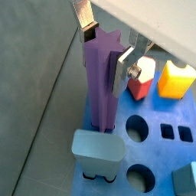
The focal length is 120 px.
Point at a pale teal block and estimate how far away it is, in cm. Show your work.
Pixel: (98, 152)
Endpoints: (72, 150), (121, 160)
Size in the image = √((121 - 72)² + (160 - 150)²) = 50 px
True size ≈ 4.9 cm
Depth = focal length × true size / size in the image = 120 × 4.9 / 50 = 11.8 cm
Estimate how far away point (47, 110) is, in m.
0.318
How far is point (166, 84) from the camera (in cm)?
23.5
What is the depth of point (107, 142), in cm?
12.1
